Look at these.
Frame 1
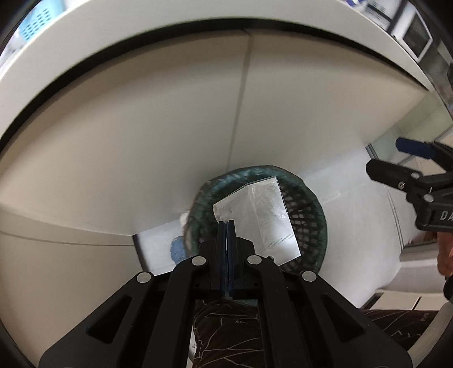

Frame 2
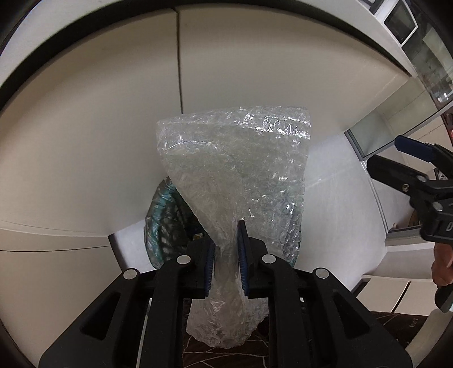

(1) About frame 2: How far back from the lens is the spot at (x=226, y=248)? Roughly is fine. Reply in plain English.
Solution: Measured from the camera, the spot at (x=226, y=248) is 12 cm away.
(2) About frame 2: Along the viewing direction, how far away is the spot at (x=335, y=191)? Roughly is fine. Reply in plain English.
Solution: The camera is separated from the spot at (x=335, y=191) by 97 cm.
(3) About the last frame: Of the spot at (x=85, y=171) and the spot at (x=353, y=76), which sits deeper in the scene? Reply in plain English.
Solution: Of the two, the spot at (x=85, y=171) and the spot at (x=353, y=76), the farther is the spot at (x=353, y=76).
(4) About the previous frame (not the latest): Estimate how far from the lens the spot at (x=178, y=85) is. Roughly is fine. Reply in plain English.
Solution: Looking through the camera, the spot at (x=178, y=85) is about 14 cm away.
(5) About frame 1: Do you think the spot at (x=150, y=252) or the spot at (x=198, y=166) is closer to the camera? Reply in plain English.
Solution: Depth-wise, of the spot at (x=150, y=252) and the spot at (x=198, y=166), the nearer is the spot at (x=198, y=166).
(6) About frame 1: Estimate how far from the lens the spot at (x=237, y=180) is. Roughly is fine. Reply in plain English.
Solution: The range from the camera to the spot at (x=237, y=180) is 34 cm.
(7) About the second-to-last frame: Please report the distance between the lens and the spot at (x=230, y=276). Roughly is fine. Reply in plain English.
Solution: The spot at (x=230, y=276) has a depth from the camera of 7 cm.
